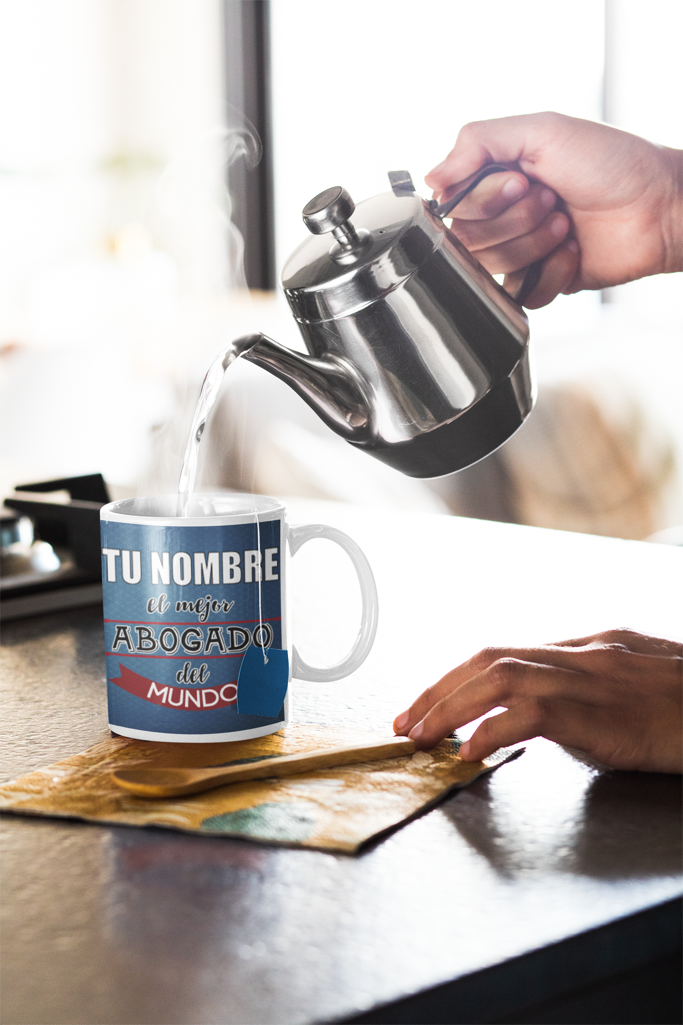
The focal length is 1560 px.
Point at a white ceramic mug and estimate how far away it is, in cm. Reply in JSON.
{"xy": [209, 617], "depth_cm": 71.2}
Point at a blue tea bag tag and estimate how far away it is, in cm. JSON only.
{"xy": [262, 682], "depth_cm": 72.3}
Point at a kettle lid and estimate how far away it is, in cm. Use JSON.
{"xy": [356, 250], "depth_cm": 74.2}
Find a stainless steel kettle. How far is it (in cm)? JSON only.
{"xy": [402, 333], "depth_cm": 75.4}
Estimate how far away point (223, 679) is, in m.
0.71
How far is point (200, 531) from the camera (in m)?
0.71
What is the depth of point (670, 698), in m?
0.71
